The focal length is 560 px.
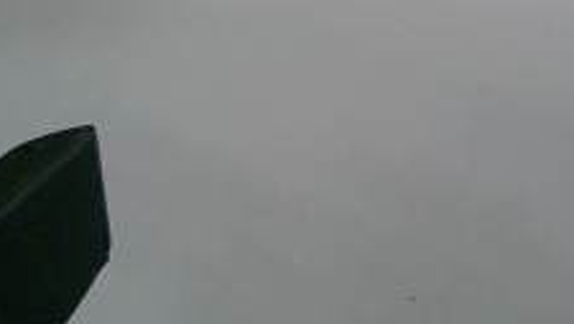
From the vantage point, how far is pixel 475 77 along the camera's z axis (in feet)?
0.971

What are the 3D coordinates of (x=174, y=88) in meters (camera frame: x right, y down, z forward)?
(-0.063, -0.043, 0.318)

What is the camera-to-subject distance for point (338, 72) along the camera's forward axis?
0.311 m

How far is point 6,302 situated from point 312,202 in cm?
18.9

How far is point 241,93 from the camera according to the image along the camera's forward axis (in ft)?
1.013

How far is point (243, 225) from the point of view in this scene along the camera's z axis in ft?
0.818

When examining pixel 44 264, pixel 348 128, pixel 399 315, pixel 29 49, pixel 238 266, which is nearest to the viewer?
pixel 44 264

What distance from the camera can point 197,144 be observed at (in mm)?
286

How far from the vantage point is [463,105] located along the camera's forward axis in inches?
11.11

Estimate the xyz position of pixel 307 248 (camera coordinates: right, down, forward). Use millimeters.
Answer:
(9, 36, 238)

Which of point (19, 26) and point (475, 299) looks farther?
point (19, 26)

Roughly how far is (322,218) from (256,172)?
42 millimetres

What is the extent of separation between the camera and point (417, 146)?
0.878 ft

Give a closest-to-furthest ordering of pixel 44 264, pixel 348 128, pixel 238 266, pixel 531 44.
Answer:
pixel 44 264, pixel 238 266, pixel 348 128, pixel 531 44

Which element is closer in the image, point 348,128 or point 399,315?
point 399,315

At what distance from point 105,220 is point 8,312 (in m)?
0.026

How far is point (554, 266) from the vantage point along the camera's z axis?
0.218 m

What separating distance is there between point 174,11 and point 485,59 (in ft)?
0.670

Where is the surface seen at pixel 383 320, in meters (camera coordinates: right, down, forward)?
(0.037, 0.060, 0.213)

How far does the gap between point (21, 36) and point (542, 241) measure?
334mm

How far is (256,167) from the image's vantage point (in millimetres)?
271

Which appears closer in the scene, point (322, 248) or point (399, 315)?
point (399, 315)

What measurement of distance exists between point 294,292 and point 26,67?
0.754 feet
